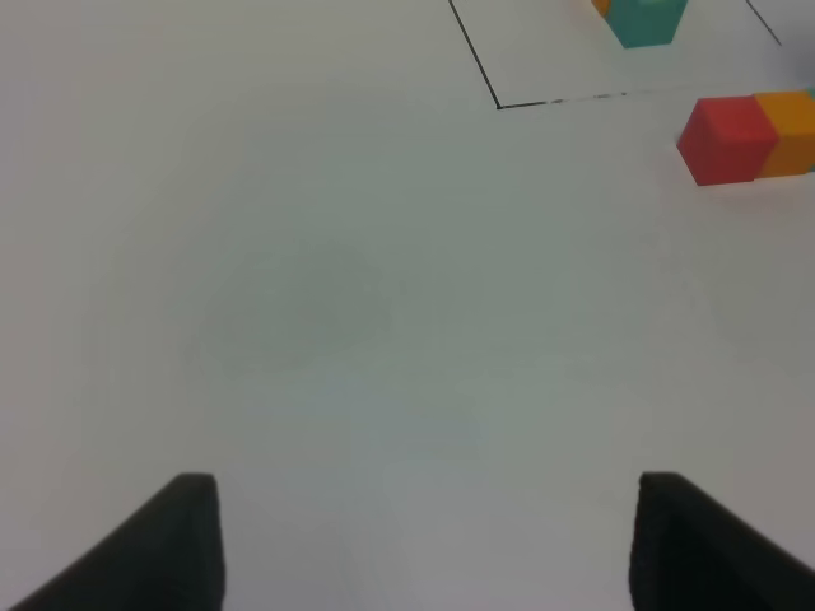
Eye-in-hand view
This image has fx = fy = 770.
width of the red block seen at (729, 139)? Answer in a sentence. My estimate is 6.0 cm.
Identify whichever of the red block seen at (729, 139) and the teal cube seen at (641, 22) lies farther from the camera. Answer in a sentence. It's the teal cube.
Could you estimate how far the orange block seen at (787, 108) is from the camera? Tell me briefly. 48.4 cm, roughly.
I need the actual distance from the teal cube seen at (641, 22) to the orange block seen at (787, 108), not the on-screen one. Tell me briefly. Roughly 13.1 cm.
